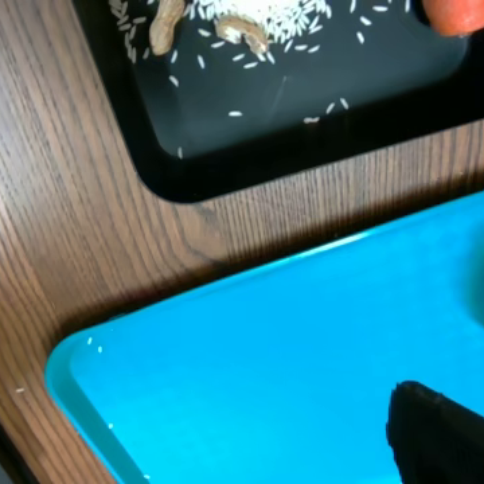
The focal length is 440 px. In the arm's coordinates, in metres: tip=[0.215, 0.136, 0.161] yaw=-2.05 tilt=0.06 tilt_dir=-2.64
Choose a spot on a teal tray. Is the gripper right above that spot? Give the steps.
Teal tray: at (222, 389)
Spot straight below the gripper: (168, 166)
Offset right in the picture ≈ 0.040 m
Offset up in the picture ≈ -0.179 m
Picture right, in the arm's axes = (cos(yaw), sin(yaw)) = (cos(-2.05), sin(-2.05)) = (-0.461, -0.887)
Picture up, in the arm's axes = (-sin(yaw), cos(yaw)) = (0.887, -0.461)
Move = offset right × picture right + offset up × picture up = 0.040 × (-0.461, -0.887) + (-0.179) × (0.887, -0.461) = (-0.177, 0.047) m
New position = tip + move = (0.215, 0.136) + (-0.177, 0.047) = (0.038, 0.183) m
Length of the move = √((-0.177)² + 0.047²) = 0.183 m
Lined up (within 0.02 m)? 0.183 ≥ 0.02, so no
